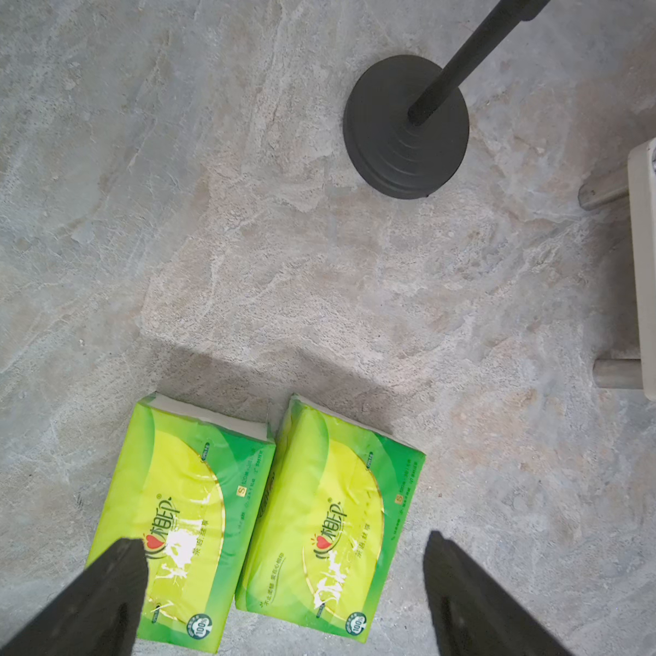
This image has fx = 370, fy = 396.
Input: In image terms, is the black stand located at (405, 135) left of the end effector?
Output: nope
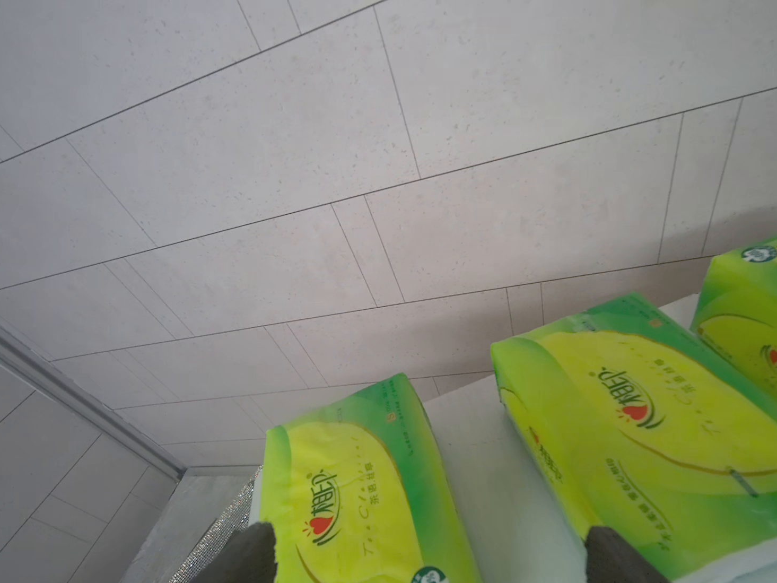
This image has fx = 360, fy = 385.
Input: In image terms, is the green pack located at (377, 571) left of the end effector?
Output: yep
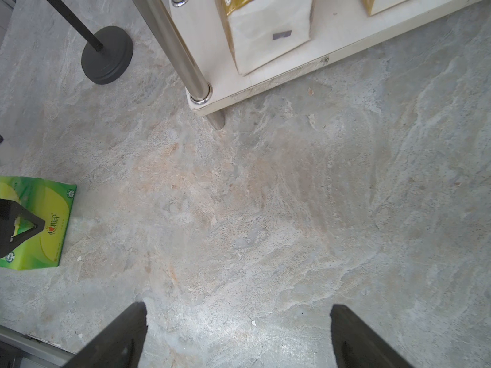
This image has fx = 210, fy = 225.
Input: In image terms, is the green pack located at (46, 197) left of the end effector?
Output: yep
